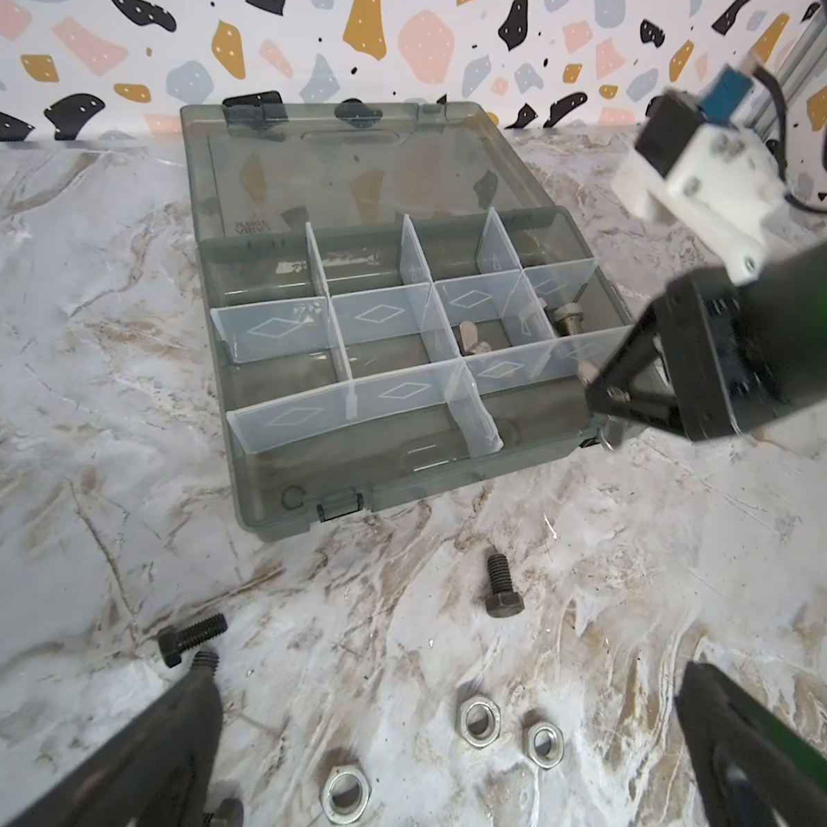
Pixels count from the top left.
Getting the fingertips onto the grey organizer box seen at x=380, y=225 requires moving 5.6 cm left, 5.4 cm up and 32.3 cm forward.
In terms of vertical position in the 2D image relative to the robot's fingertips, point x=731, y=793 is further down.
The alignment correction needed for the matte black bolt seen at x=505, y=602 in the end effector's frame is 3.1 cm right and 12.7 cm down.
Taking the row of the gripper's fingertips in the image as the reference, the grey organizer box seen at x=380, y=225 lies above it.
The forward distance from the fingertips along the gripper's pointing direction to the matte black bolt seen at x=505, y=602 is 14.4 cm.
